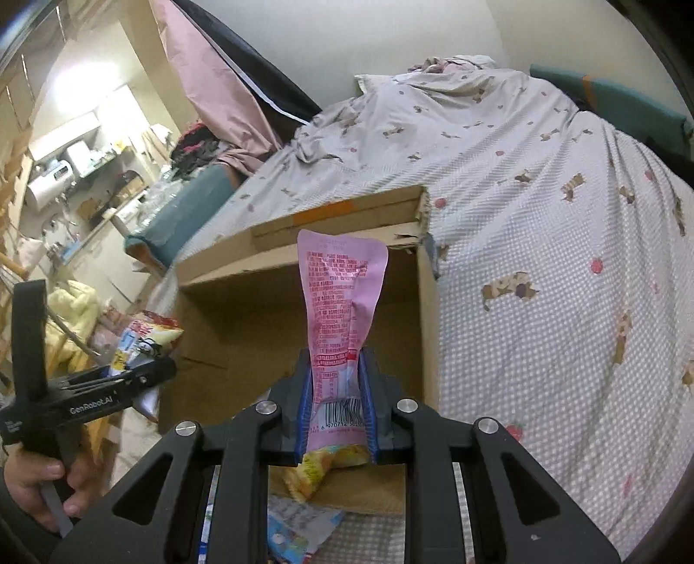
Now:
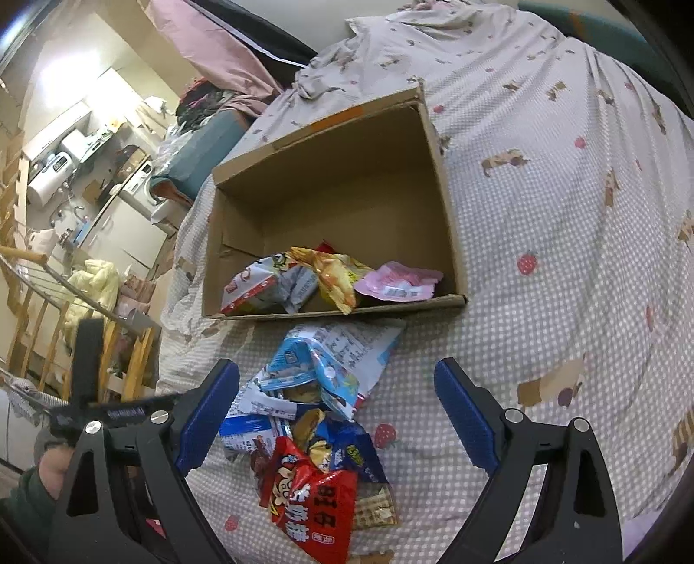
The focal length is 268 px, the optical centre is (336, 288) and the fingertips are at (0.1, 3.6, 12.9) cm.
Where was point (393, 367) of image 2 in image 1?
[346, 526]
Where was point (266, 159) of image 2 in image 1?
[236, 266]
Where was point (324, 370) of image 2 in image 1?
[272, 537]
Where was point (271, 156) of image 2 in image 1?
[242, 262]
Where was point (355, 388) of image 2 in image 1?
[303, 548]
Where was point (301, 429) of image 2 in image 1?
out of view
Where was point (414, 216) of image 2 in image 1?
[393, 365]
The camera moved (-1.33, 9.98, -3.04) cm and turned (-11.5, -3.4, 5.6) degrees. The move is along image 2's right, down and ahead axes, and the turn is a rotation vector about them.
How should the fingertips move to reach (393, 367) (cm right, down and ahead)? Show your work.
In image 1: (346, 526)
Lens distortion: too large to triangulate
Estimated depth ≈ 23.6 cm
Right of the camera ≈ 5.3 cm
Down from the camera ≈ 7.3 cm
Offset = (right, down, depth) - fingertips = (5.3, 7.3, 23.6) - (0.1, 3.6, 12.9) = (5.2, 3.7, 10.7) cm
Would closing now pinch that exact spot? no
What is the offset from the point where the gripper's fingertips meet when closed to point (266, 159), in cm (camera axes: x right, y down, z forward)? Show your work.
In image 1: (236, 266)
Lens distortion: too large to triangulate
Estimated depth ≈ 28.0 cm
Right of the camera ≈ -8.1 cm
Down from the camera ≈ -15.1 cm
Offset = (right, down, depth) - fingertips = (-8.1, -15.1, 28.0) - (0.1, 3.6, 12.9) = (-8.2, -18.7, 15.1) cm
Would closing now pinch that exact spot? no
